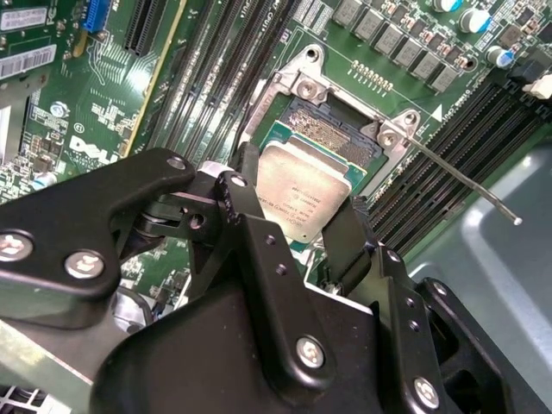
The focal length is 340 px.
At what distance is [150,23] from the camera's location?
136mm

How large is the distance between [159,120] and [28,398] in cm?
19.8

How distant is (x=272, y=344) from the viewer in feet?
0.20

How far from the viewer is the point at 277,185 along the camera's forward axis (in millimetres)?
144

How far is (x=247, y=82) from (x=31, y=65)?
81mm

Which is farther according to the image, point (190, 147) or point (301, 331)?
point (190, 147)

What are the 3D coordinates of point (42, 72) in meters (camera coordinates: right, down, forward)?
(-0.089, -0.051, 0.130)

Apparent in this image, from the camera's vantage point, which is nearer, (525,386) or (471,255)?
(525,386)

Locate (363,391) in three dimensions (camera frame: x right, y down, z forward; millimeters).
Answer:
(18, 38, 70)

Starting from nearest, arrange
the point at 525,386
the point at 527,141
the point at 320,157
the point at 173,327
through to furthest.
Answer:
1. the point at 173,327
2. the point at 525,386
3. the point at 320,157
4. the point at 527,141

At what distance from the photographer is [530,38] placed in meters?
0.14

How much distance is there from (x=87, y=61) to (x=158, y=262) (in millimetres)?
122

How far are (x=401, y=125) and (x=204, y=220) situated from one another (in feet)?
0.36

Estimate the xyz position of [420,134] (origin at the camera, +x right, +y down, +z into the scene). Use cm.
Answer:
(7.1, -3.4, 16.6)

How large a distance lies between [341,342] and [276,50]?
0.12 meters

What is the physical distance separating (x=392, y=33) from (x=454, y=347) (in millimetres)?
117

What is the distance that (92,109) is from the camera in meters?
0.17

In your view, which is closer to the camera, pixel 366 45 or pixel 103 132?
pixel 366 45

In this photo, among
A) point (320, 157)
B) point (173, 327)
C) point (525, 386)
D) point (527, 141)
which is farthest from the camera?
point (527, 141)

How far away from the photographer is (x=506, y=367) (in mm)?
91

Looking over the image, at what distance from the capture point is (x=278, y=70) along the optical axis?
15.1 centimetres

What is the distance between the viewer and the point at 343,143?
0.17 metres

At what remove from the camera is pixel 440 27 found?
0.14 metres
